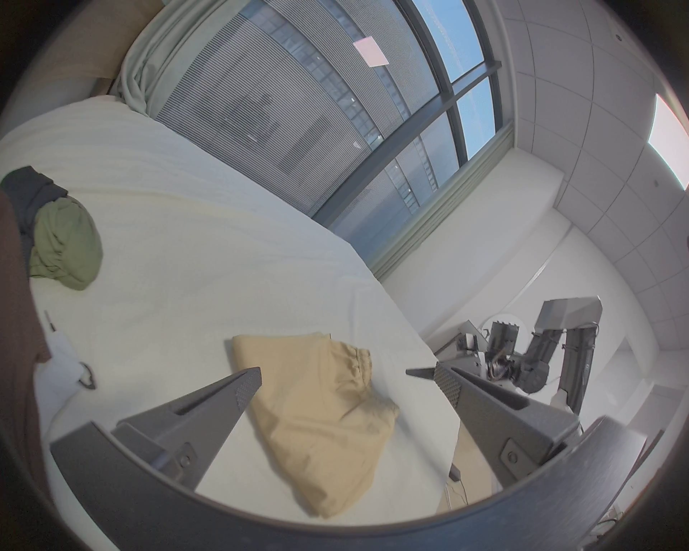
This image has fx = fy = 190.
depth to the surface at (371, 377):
40.4 cm.
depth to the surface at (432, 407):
49.6 cm.
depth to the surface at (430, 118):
110.6 cm.
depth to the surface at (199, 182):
44.5 cm.
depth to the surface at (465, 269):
177.6 cm.
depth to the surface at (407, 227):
175.5 cm.
